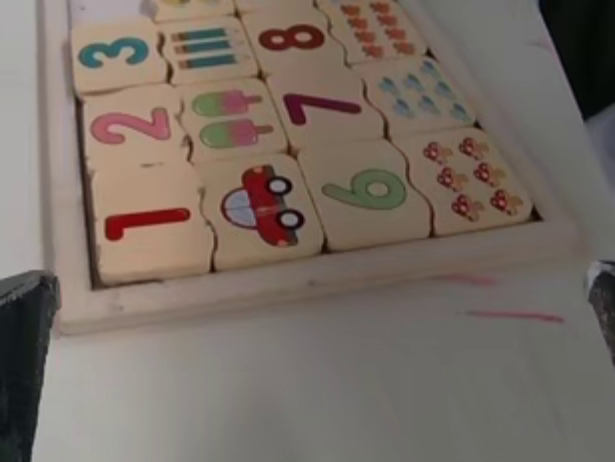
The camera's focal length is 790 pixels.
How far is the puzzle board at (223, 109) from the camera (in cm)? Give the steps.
Actual size ≈ 13.2 cm
Opposite edges: (42, 136), (470, 73)
Apparent size = √((470 − 42)² + (136 − 73)²) = 433 px
Depth = focal length × actual size ÷ apparent size = 790 × 13.2 ÷ 433 = 24.1 cm
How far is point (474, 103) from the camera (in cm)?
23.6
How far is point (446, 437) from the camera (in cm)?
16.0
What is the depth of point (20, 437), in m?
0.089
